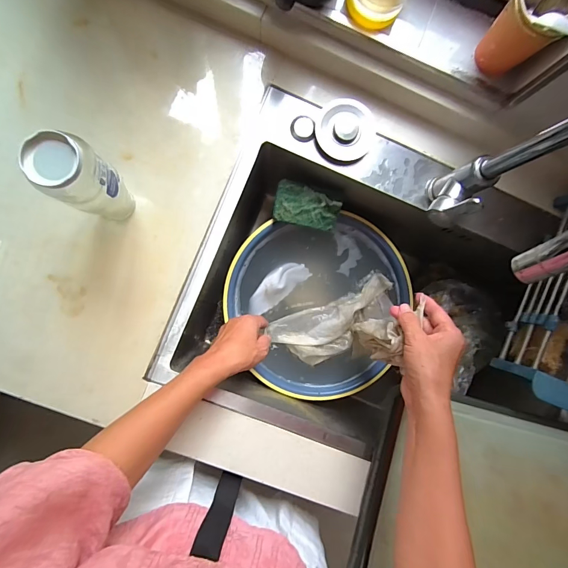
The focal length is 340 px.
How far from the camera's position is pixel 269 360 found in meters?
0.601

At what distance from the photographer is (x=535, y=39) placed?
0.376 meters

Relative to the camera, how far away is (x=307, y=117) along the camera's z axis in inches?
19.51

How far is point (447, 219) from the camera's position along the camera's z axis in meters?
0.448

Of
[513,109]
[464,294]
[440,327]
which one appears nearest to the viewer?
[440,327]

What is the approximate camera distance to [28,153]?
0.992ft

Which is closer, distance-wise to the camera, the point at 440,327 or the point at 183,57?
the point at 440,327

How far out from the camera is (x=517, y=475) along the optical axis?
1.568ft

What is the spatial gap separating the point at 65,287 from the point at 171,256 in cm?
14.5

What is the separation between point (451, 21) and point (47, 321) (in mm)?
666

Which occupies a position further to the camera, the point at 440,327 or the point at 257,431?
the point at 257,431

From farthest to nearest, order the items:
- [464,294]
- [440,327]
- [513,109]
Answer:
[464,294]
[513,109]
[440,327]

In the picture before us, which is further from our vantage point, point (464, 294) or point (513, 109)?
point (464, 294)

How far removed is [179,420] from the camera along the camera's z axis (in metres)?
0.380

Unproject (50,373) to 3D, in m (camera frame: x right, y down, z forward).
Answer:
(-0.316, 0.121, 0.465)

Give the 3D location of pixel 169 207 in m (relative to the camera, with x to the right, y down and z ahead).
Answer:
(-0.159, -0.107, 0.479)

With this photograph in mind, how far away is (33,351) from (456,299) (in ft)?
2.224

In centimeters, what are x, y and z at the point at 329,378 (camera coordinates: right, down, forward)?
(8.1, 16.8, 61.3)

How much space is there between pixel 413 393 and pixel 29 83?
616 mm

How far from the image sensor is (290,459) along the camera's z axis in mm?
487

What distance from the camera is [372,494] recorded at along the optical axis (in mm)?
470

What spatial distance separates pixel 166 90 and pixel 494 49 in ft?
1.397

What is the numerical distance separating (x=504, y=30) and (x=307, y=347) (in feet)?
1.625
